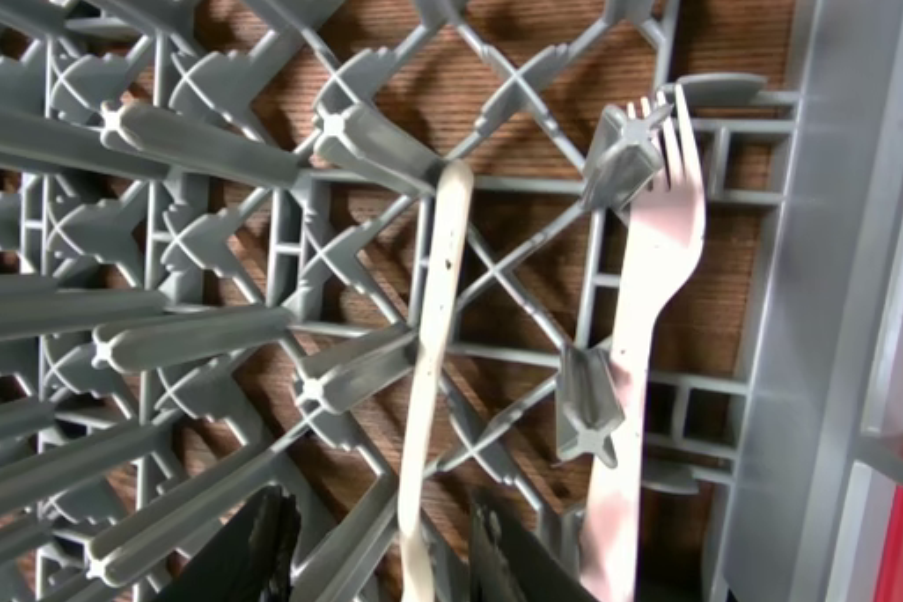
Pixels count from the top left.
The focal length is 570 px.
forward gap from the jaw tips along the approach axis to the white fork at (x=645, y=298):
6.1 centimeters.
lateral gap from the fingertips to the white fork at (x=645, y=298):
Right by 6.8 centimeters.
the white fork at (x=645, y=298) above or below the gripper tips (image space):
Above.
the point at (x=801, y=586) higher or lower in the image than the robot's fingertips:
Lower.
